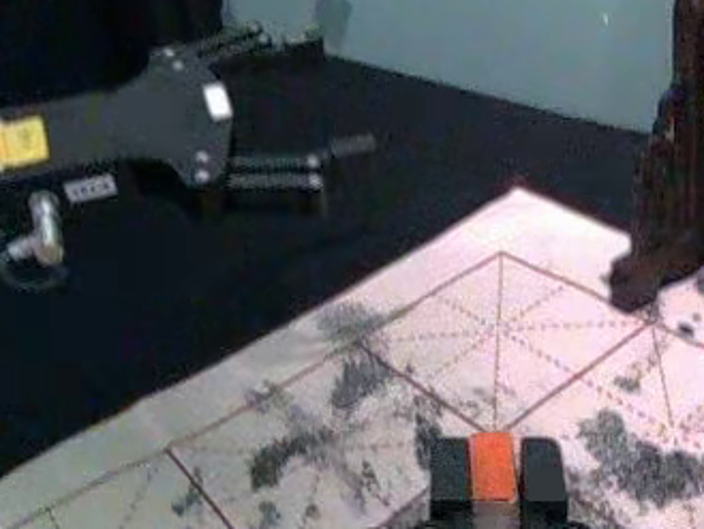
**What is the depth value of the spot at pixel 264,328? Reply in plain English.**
Looks like 17.4 in.

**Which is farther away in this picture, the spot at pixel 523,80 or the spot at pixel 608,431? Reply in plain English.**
The spot at pixel 523,80 is further away.

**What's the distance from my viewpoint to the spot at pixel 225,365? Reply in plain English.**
About 16.6 in.

